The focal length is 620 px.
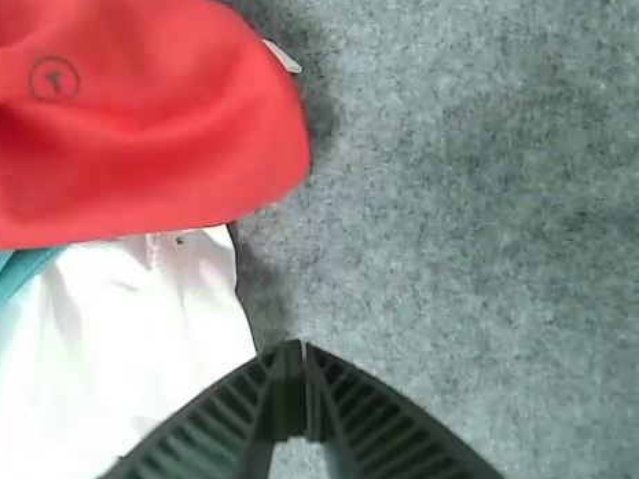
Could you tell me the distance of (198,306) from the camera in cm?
19.5

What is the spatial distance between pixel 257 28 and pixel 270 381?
0.148m

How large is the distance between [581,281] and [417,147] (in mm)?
72

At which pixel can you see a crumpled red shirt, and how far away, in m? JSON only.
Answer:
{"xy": [83, 102], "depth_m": 0.152}

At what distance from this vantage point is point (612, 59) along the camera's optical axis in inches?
8.06

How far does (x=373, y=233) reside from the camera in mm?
217

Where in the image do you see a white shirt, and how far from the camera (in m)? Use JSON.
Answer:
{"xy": [109, 364], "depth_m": 0.190}

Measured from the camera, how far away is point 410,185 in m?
0.215

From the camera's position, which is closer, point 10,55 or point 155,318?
point 10,55

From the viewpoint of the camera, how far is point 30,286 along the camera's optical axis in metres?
0.187

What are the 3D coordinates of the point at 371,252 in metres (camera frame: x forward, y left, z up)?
(0.217, -0.018, -0.005)

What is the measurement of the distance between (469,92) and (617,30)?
2.03 inches

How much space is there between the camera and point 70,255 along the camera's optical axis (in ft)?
0.629

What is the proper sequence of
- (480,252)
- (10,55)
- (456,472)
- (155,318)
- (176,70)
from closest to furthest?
(456,472) → (10,55) → (176,70) → (155,318) → (480,252)

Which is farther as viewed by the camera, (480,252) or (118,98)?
(480,252)

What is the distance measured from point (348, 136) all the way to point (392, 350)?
7.6 cm

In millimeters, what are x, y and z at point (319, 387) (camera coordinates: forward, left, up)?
(116, 0, -28)

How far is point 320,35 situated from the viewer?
220 millimetres

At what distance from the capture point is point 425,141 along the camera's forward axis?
21.4 centimetres
